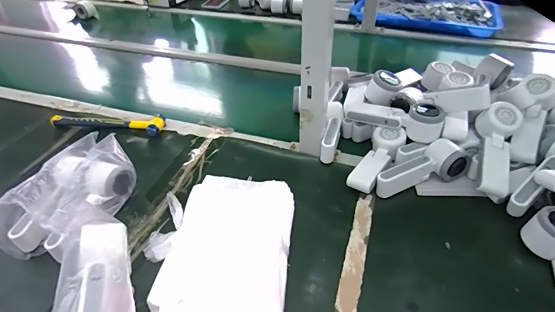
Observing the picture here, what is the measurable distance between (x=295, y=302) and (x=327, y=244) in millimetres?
99

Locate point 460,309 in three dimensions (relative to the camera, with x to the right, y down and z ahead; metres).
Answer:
(0.225, 0.189, 0.427)

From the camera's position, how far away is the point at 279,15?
1.262 metres

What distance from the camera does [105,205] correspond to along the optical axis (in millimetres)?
520

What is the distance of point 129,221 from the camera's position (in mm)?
546

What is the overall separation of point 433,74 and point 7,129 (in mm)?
924

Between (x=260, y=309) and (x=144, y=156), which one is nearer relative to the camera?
(x=260, y=309)

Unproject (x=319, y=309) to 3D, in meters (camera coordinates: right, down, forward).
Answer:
(0.052, 0.191, 0.430)

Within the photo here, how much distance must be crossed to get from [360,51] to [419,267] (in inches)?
34.77

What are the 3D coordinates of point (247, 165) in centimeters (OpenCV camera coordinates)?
(-5.3, 1.7, 61.7)

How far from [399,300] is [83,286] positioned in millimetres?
360

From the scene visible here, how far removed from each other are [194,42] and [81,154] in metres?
1.118

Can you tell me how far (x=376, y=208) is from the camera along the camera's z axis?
550 millimetres

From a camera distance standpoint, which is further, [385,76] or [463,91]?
[385,76]

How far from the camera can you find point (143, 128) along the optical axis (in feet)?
2.335

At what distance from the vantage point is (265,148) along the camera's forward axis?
2.109 ft

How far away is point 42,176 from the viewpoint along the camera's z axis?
0.501 metres

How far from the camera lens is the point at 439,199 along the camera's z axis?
55.8 centimetres

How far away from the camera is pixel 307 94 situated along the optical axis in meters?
0.558

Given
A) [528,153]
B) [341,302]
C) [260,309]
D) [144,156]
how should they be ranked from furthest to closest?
[144,156], [528,153], [341,302], [260,309]

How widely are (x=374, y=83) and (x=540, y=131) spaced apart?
0.284 meters

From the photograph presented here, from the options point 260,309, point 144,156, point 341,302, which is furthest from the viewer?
point 144,156

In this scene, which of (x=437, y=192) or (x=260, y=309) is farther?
(x=437, y=192)
